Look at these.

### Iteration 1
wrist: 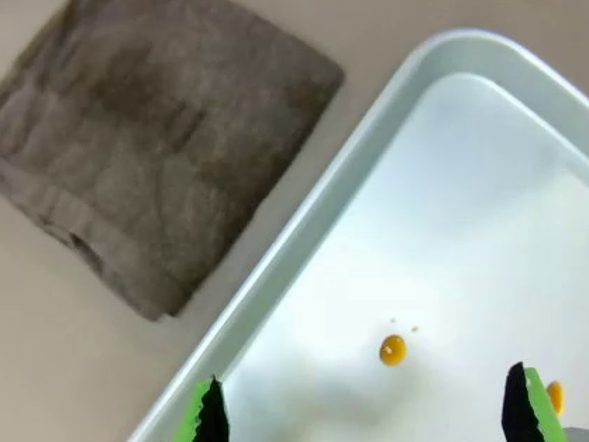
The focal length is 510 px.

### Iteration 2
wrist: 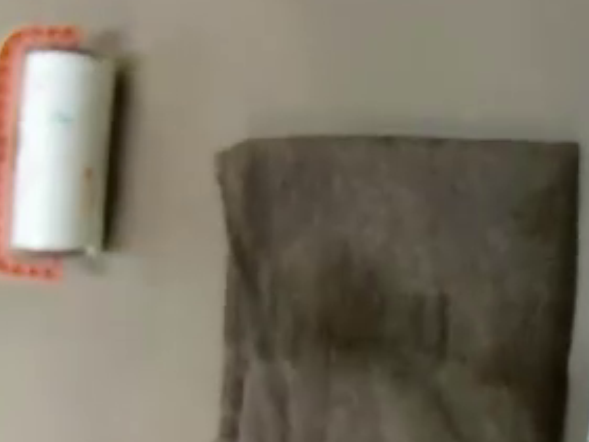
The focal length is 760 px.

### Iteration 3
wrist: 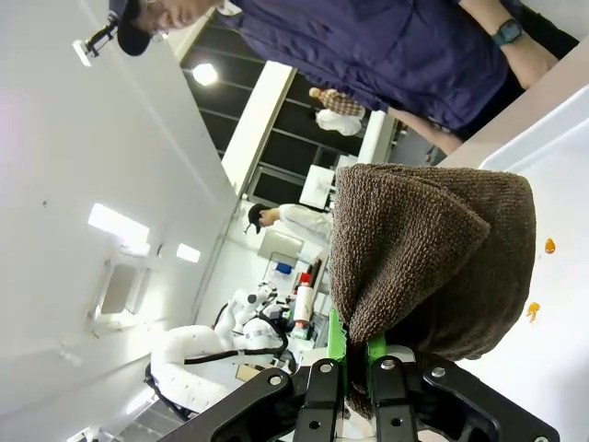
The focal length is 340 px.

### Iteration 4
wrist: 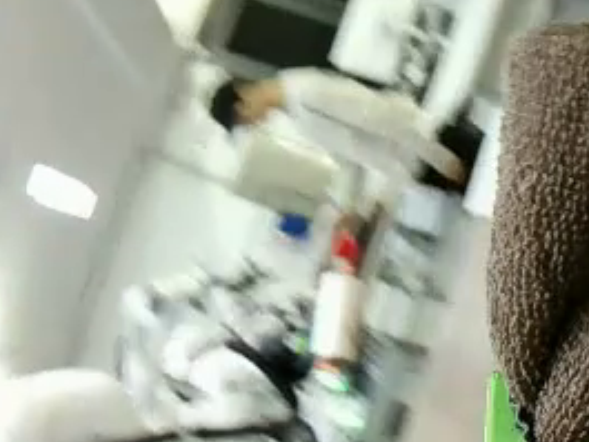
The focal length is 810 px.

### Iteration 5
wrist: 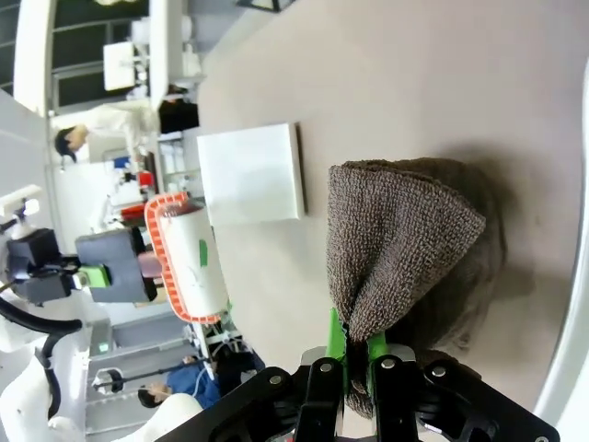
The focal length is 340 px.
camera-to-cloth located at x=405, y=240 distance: 11.5 centimetres
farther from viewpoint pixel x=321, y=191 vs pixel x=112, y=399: Pixel x=112, y=399
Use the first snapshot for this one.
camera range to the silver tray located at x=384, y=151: 25.7 centimetres
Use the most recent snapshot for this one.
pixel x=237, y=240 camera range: 63.0 centimetres
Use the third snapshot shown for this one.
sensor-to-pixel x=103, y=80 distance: 181.6 centimetres
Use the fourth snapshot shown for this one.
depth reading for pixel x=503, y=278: 11.9 centimetres
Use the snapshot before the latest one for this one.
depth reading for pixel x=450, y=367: 100.9 centimetres
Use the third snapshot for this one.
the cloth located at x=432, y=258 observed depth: 10.1 centimetres
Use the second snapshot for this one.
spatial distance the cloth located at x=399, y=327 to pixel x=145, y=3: 24.0 centimetres
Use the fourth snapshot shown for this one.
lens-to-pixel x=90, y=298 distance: 587.2 centimetres
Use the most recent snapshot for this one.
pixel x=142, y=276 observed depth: 30.8 centimetres
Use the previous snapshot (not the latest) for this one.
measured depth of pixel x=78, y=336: 583.0 centimetres
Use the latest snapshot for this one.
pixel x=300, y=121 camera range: 34.2 centimetres
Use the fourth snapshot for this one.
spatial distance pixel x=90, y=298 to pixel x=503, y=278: 598.5 centimetres
